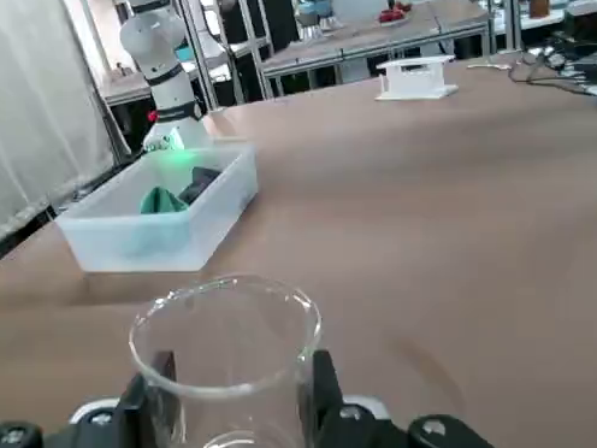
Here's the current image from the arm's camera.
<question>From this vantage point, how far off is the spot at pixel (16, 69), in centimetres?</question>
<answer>166.5 cm</answer>
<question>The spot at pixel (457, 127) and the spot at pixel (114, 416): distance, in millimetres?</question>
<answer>1041 mm</answer>
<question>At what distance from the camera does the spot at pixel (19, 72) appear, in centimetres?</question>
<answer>168.1 cm</answer>
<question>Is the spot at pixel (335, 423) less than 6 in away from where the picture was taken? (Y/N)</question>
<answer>Y</answer>
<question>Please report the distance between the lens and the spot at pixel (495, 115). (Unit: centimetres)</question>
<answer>105.8 cm</answer>
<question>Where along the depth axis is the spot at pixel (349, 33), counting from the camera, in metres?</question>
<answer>2.990 m</answer>
